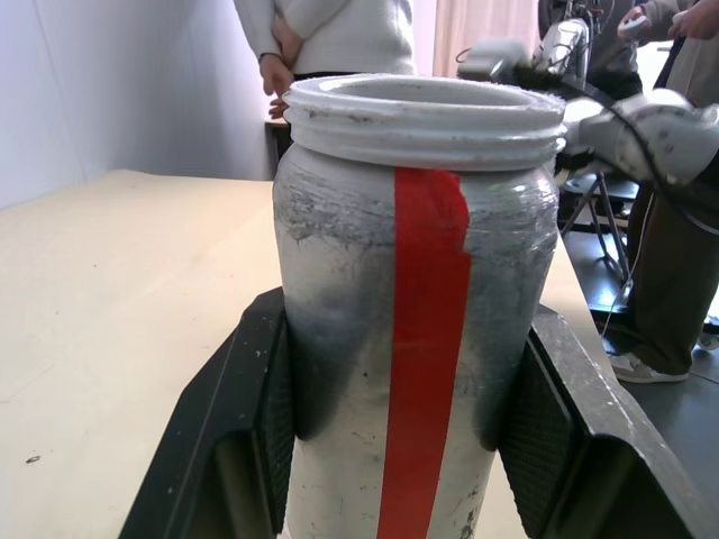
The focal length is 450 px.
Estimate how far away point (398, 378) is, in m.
0.066
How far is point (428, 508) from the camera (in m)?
0.080
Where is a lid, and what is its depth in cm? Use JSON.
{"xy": [396, 120], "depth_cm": 5.6}
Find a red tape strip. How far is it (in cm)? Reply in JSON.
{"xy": [433, 263], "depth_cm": 5.9}
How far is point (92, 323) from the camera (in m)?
0.345
